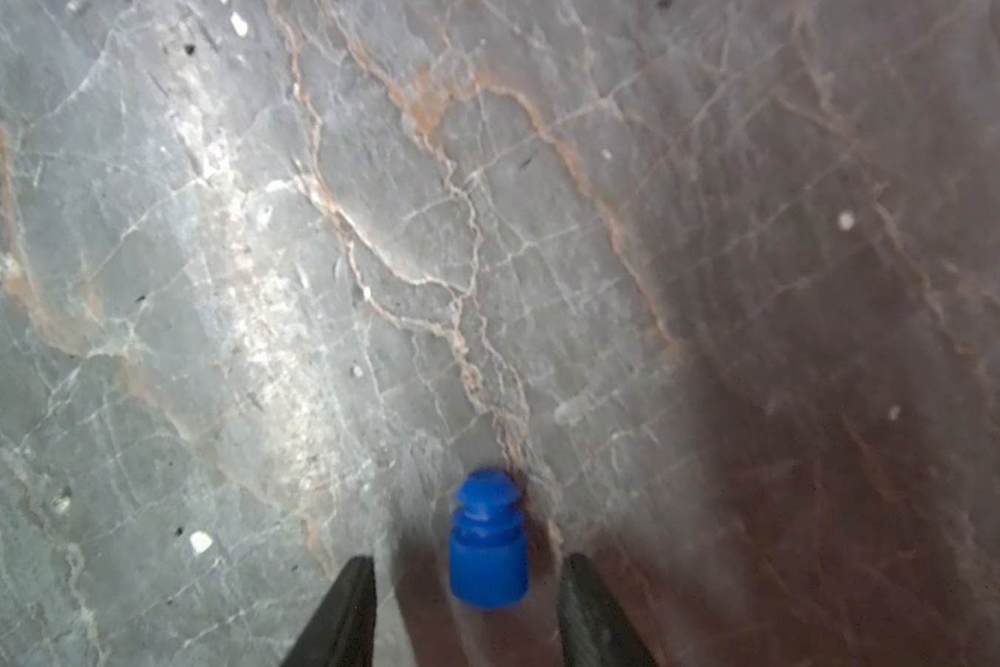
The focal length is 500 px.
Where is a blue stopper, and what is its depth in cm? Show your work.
Position in the image: (490, 540)
Edge pixels: (450, 539), (525, 539)
Size in the image = 525 − 450 = 75 px
Real size ≈ 1.4 cm
Depth = focal length × real size ÷ size in the image = 500 × 1.4 ÷ 75 = 9.3 cm
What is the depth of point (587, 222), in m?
0.101
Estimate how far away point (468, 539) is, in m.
0.096
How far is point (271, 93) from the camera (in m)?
0.101
